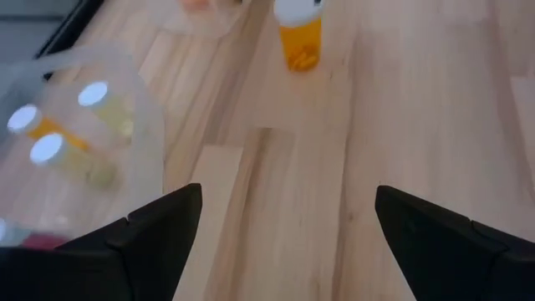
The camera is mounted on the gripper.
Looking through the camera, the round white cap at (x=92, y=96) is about 23.3 centimeters away.
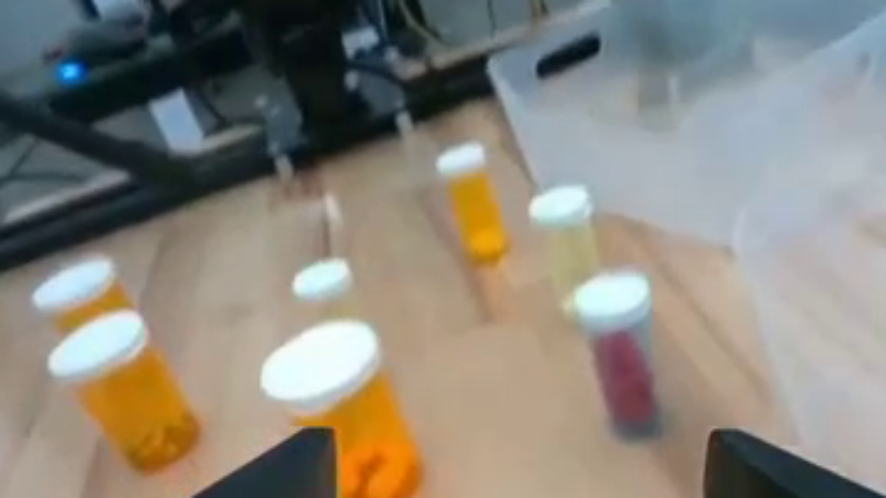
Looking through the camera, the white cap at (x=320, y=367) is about 28.5 centimeters away.
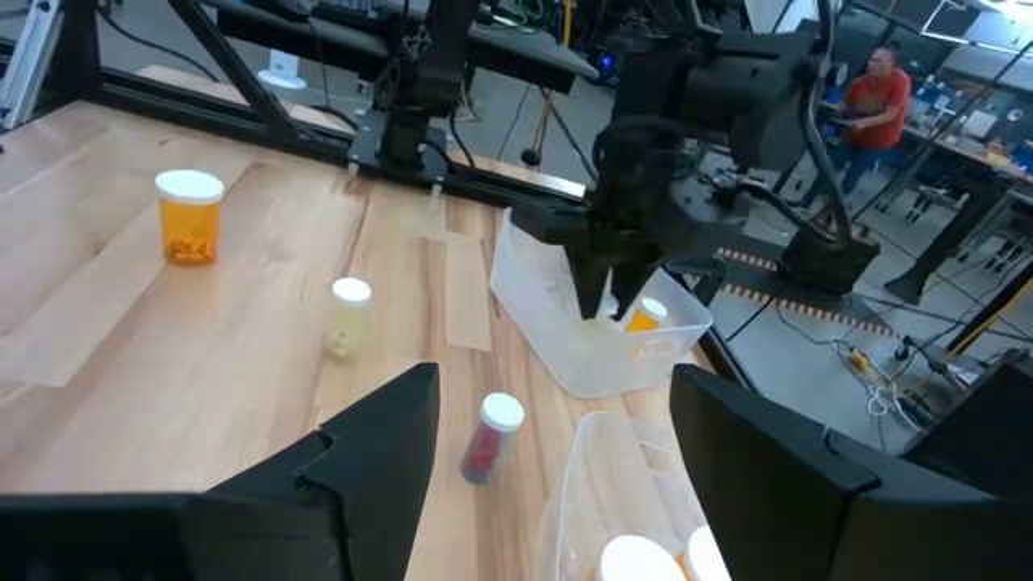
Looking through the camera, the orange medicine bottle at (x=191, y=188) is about 39.4 centimeters away.
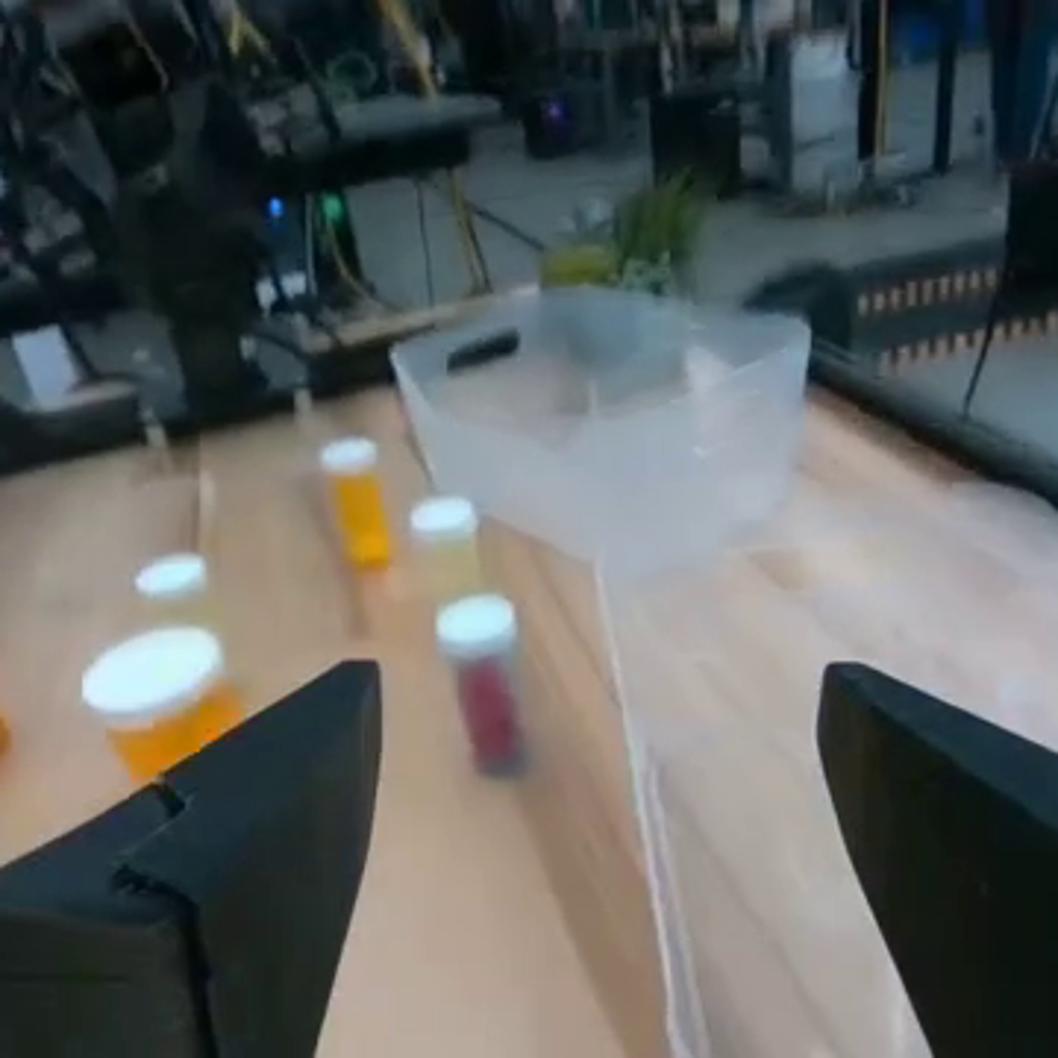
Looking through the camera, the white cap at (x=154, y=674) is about 30.7 centimeters away.
